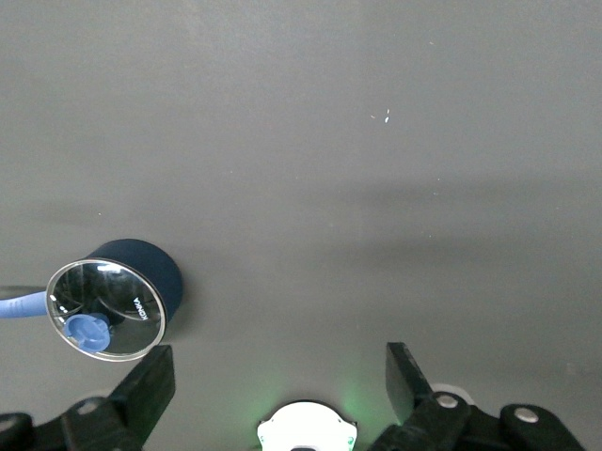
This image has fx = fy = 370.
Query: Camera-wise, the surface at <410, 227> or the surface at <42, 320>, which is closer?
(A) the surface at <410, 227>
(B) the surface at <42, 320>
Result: A
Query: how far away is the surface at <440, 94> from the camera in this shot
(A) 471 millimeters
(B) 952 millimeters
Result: A
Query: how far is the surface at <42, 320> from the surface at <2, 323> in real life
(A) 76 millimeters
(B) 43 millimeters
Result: A
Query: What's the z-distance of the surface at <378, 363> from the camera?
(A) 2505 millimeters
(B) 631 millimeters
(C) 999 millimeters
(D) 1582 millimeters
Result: B
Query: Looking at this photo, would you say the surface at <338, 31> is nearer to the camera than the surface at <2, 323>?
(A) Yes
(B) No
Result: A
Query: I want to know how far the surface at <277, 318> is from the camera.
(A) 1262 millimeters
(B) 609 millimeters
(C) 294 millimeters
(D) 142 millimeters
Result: B
